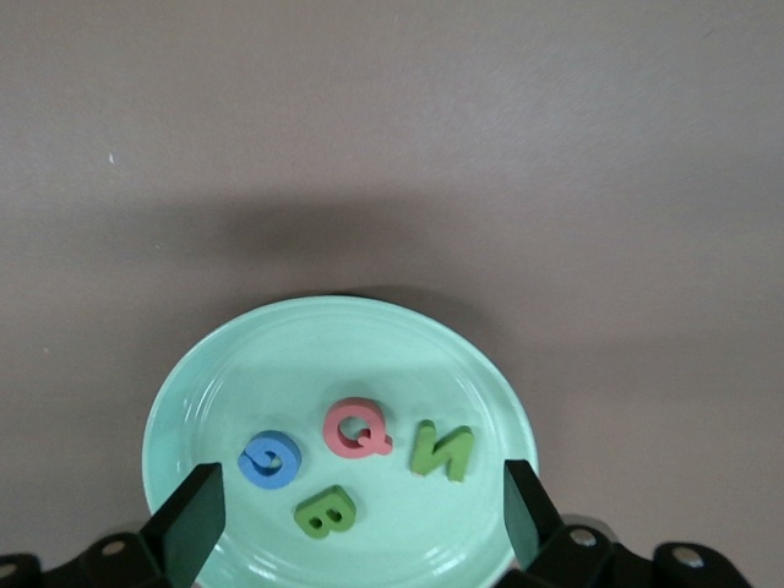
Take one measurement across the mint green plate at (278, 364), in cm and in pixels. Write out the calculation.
Real span ≈ 18.8 cm
Edges: (145, 442), (533, 442)
Apparent span = 533 − 145 = 388 px
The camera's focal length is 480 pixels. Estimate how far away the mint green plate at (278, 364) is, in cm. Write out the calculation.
Depth = focal length × real span / apparent span = 480 × 18.8 / 388 = 23.3 cm
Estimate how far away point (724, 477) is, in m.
0.254
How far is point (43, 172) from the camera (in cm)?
22.4
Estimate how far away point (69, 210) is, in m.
0.228
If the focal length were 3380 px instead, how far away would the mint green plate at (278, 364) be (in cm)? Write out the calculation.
Depth = focal length × real span / apparent span = 3380 × 18.8 / 388 = 163.8 cm
